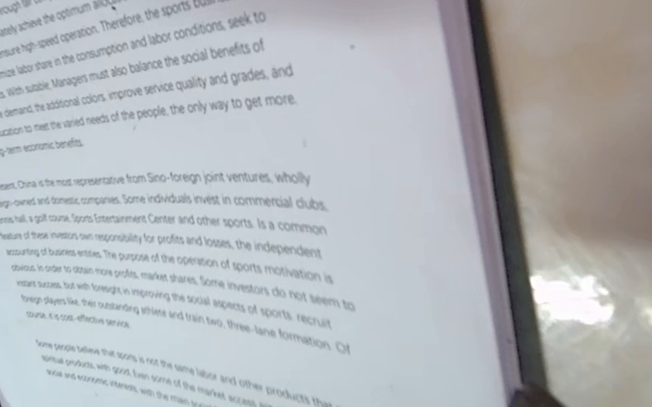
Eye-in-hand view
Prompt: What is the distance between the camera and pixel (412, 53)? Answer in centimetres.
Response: 12.0

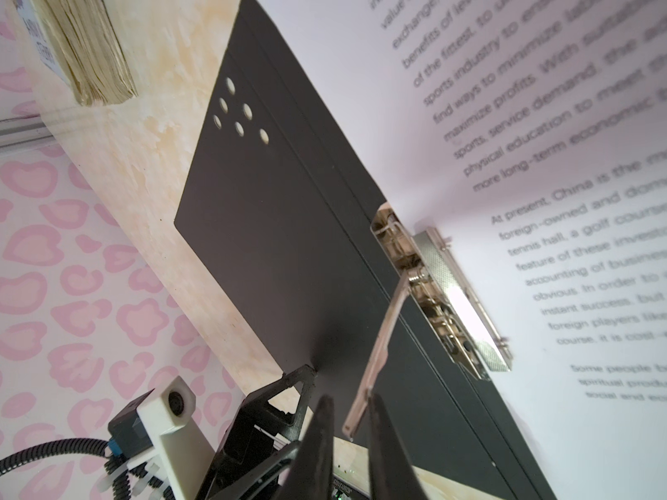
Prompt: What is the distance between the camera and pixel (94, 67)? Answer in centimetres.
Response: 20.6

